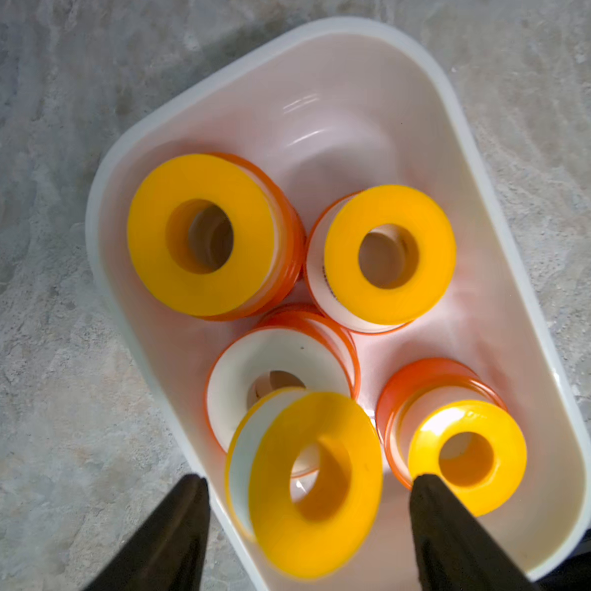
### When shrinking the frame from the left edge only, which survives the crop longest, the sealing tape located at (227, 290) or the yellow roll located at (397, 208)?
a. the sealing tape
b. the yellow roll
b

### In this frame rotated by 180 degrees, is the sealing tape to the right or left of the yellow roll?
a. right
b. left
a

